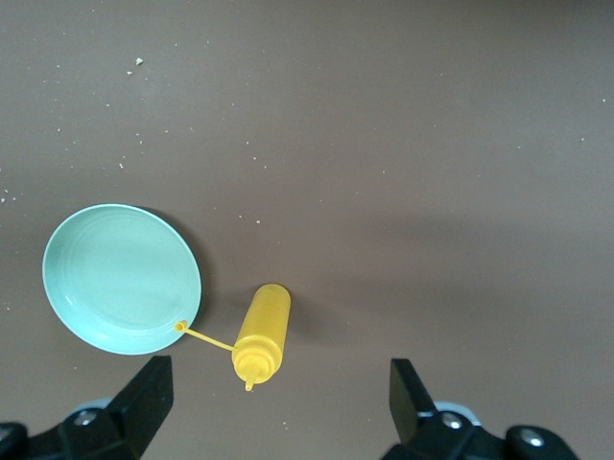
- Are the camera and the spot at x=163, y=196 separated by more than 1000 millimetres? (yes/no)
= No.
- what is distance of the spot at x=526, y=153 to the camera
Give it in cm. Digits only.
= 43.3
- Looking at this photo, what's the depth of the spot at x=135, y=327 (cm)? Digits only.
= 49.3
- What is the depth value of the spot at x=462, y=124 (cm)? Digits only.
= 42.7
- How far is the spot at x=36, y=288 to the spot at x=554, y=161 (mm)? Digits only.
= 675
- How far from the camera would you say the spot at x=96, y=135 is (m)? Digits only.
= 0.442
